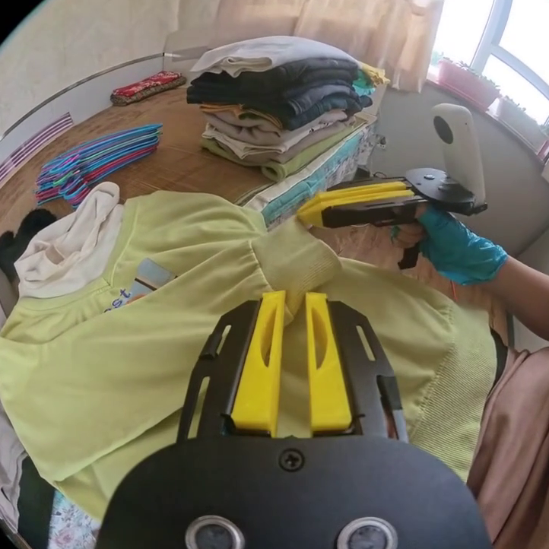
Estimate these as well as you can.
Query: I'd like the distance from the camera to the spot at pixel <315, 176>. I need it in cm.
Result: 65.3 cm
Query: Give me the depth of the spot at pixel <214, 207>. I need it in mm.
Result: 398 mm
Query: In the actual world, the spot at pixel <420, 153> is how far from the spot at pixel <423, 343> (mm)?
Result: 1682 mm
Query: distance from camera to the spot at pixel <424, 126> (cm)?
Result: 106.5 cm
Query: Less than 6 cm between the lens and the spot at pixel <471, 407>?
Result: no
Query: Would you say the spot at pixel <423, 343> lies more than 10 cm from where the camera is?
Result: yes
